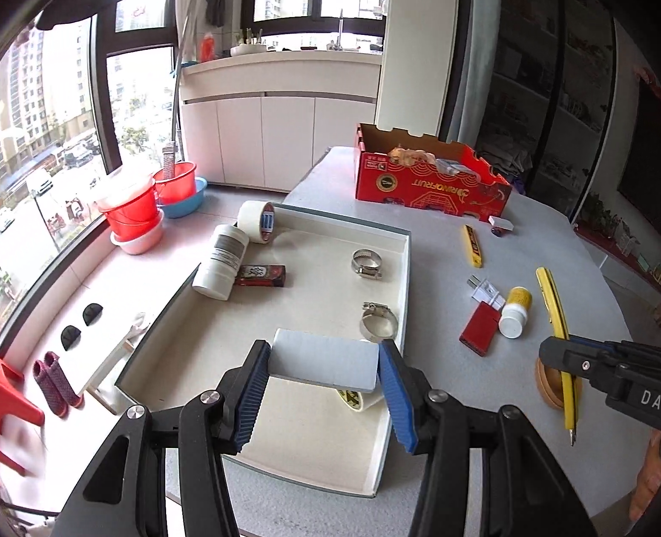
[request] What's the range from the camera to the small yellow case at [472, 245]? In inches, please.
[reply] Its depth is about 14.0 inches.
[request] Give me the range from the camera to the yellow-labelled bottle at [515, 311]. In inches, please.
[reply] The camera is 9.2 inches from the yellow-labelled bottle at [515, 311].
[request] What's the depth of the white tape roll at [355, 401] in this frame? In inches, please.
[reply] The depth is 7.0 inches.
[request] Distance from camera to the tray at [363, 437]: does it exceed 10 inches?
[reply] no
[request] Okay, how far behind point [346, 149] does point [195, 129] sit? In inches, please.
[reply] Around 24.6 inches deeper.
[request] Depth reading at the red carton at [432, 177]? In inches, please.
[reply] Roughly 15.4 inches from the viewpoint.
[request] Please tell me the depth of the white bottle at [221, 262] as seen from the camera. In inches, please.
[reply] It's about 9.1 inches away.
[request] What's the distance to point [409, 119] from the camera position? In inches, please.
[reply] Roughly 35.3 inches.
